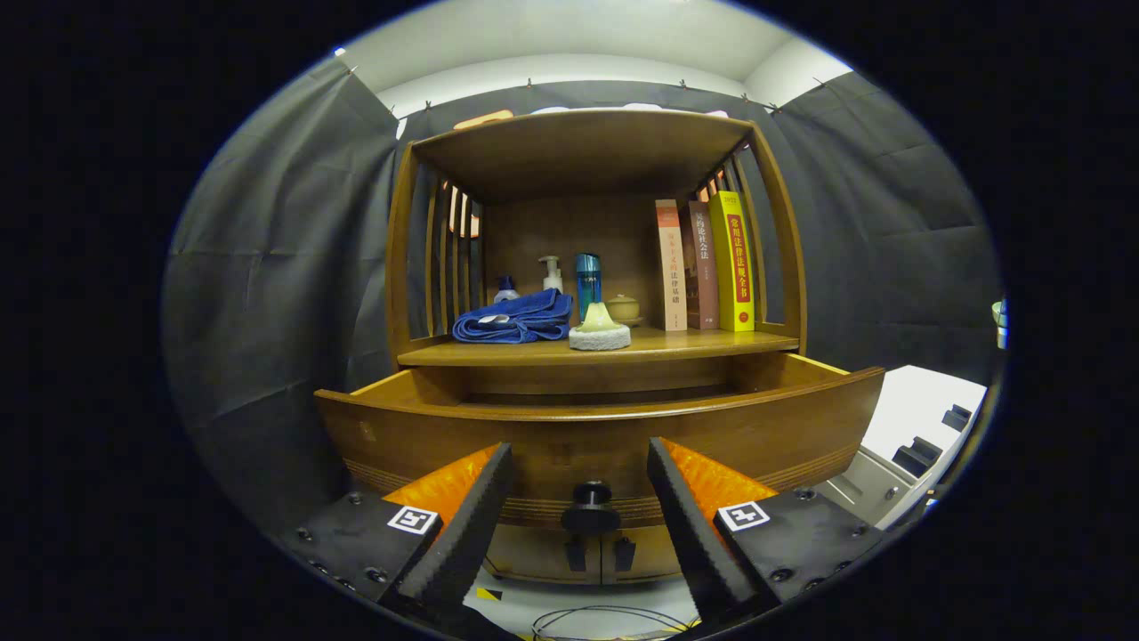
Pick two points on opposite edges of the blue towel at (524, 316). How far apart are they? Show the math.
Actual size ≈ 19.7 cm
Edge pixels: (455, 323), (571, 312)
Size in pixels = √((571 - 455)² + (323 - 312)²) = 117 px
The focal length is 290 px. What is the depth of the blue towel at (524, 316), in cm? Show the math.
Distance = focal length × actual size / size in pixels = 290 × 19.7 / 117 = 48.8 cm
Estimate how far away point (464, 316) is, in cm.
48.1
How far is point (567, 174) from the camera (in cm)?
54.7
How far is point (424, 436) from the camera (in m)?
0.18
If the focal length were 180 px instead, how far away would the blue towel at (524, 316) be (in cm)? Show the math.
Distance = focal length × actual size / size in pixels = 180 × 19.7 / 117 = 30.3 cm
